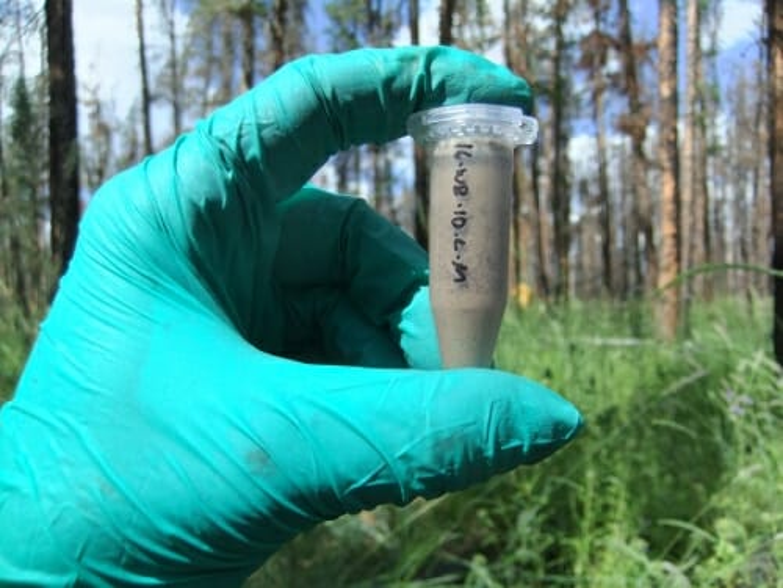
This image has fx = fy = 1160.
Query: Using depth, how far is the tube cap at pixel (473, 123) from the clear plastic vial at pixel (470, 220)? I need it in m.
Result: 0.015 metres
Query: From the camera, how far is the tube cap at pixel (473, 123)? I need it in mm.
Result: 178 millimetres
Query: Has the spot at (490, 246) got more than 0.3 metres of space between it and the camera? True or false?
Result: false
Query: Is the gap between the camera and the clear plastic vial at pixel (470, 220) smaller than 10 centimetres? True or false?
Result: false
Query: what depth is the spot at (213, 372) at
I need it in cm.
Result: 17.9 centimetres
